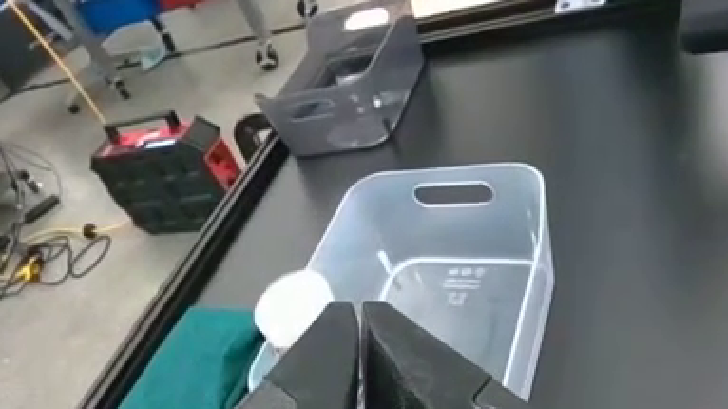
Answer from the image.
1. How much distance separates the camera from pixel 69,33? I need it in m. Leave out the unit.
3.607
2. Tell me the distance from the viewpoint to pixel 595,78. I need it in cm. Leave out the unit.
59.8
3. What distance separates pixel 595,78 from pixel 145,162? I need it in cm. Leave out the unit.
184.0
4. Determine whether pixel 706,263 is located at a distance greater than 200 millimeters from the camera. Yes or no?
Yes.
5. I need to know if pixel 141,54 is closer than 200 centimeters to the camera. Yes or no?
No.
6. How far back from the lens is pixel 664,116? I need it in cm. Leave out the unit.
52.5
